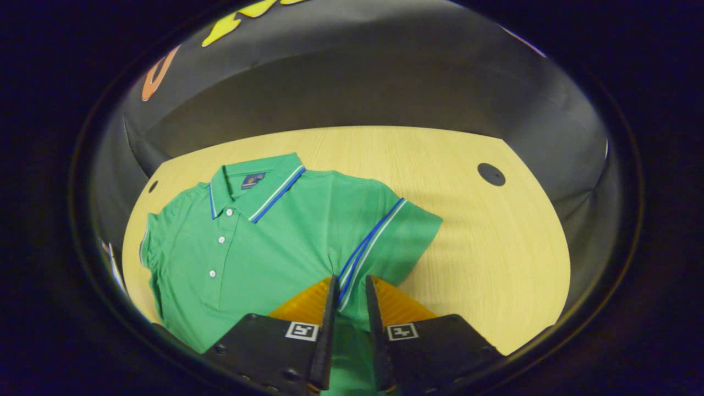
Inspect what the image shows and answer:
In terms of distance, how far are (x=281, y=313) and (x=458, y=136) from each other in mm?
409

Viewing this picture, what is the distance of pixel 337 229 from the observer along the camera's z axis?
0.182 meters

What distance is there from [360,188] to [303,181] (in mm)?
77

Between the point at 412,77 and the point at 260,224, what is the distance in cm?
32.8

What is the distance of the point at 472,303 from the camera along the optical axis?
0.109 metres

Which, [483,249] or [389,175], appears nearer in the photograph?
[483,249]

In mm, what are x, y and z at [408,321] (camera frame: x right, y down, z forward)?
(30, 74, 72)

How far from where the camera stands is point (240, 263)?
0.490 feet

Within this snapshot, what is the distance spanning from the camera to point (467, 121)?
10.73 inches

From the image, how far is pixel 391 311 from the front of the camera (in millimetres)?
84

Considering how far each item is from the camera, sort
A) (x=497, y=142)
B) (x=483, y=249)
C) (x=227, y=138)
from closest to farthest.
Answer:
(x=483, y=249) → (x=497, y=142) → (x=227, y=138)

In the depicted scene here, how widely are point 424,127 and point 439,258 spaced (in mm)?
297

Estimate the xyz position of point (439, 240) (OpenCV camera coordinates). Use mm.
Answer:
(87, 43, 158)

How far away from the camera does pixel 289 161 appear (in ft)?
0.799

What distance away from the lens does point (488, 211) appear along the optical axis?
6.95 inches

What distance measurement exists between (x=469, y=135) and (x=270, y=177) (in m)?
0.398

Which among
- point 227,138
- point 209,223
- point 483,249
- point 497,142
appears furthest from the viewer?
point 227,138

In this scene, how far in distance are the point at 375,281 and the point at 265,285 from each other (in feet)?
0.341

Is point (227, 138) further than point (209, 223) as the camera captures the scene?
Yes

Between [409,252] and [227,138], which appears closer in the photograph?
[409,252]

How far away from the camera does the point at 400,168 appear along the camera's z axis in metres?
0.236

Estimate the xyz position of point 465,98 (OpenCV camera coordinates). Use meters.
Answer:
(0.208, -0.218, 0.220)

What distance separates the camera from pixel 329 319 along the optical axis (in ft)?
0.255
